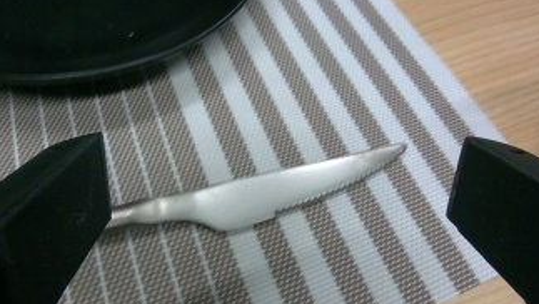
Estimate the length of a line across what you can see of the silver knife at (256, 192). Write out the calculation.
Actual size ≈ 1.9 cm
Edge pixels: (253, 177), (263, 221)
Size in pixels = √((263 − 253)² + (221 − 177)²) = 45 px
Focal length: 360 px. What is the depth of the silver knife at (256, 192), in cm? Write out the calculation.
Depth = focal length × actual size ÷ size in pixels = 360 × 1.9 ÷ 45 = 15.2 cm
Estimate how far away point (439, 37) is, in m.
0.221
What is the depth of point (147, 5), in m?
0.202
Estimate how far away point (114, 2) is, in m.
0.202
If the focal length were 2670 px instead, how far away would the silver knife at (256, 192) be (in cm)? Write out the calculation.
Depth = focal length × actual size ÷ size in pixels = 2670 × 1.9 ÷ 45 = 112.7 cm
